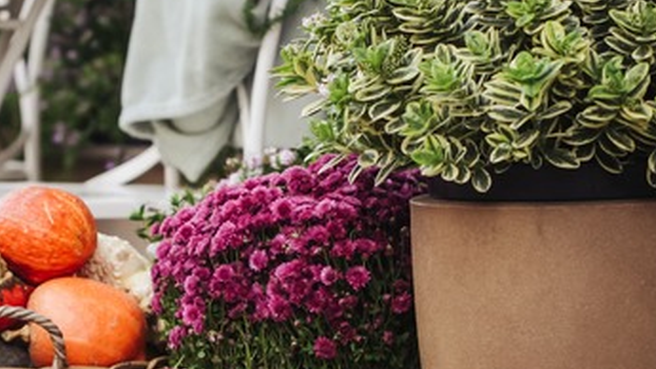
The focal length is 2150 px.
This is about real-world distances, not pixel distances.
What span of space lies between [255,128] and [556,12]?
114 centimetres

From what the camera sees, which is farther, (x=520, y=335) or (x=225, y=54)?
(x=225, y=54)

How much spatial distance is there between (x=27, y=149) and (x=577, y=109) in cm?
235

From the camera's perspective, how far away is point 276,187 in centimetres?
359

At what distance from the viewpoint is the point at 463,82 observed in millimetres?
3122

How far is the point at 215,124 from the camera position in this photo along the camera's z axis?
14.4ft

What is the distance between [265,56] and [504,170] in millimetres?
1099

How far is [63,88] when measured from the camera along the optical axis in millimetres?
5695

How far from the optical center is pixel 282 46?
3.85 meters

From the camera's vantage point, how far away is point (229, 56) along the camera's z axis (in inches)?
170

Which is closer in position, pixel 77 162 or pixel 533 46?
pixel 533 46

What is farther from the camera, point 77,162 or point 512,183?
point 77,162

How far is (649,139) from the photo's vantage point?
3.13m

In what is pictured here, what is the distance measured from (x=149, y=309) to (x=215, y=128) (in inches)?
28.6

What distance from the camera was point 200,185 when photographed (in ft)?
14.6

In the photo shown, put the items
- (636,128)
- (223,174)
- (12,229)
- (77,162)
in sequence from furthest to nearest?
1. (77,162)
2. (223,174)
3. (12,229)
4. (636,128)

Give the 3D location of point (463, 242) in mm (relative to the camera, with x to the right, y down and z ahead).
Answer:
(203, 87, 3249)

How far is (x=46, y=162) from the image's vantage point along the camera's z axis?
18.8 ft

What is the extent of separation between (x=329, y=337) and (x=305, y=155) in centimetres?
57

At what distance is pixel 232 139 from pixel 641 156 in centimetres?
143

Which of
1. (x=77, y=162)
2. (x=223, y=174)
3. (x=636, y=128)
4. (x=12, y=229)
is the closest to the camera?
(x=636, y=128)

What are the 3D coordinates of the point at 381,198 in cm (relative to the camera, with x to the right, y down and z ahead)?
(9, 2, 356)

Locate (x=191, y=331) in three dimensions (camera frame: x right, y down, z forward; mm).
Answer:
(-226, 244, 3548)
